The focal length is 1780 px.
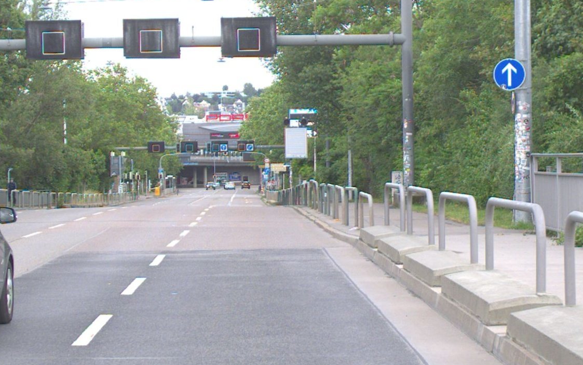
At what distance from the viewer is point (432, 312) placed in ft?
56.8

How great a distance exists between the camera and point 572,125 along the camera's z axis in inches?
1399

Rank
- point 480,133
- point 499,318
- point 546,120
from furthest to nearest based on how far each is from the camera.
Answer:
point 480,133 > point 546,120 > point 499,318

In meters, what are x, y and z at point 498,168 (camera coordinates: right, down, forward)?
(5.18, -0.36, 44.71)

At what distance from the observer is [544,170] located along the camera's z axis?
34.1 metres

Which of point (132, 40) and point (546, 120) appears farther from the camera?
point (132, 40)

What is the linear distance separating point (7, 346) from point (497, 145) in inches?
1313

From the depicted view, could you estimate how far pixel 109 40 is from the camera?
58.0 m

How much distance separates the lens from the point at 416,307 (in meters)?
18.0

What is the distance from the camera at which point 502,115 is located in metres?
42.7

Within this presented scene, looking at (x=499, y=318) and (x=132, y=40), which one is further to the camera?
(x=132, y=40)

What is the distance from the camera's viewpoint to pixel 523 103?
135ft

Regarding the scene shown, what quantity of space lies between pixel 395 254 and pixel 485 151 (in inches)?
941

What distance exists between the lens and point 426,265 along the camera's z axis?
2025 cm

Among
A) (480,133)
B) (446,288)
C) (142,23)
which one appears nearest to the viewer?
(446,288)

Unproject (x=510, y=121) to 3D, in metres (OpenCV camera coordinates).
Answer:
(5.25, -1.45, 42.76)

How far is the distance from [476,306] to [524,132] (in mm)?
25320

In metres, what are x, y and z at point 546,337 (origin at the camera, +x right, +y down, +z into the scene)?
(1.73, 1.04, 12.09)

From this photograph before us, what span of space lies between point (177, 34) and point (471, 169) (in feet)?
34.8

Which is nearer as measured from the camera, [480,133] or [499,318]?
[499,318]

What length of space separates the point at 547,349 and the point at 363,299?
24.0ft

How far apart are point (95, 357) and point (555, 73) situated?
23249 mm

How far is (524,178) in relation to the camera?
40996 mm
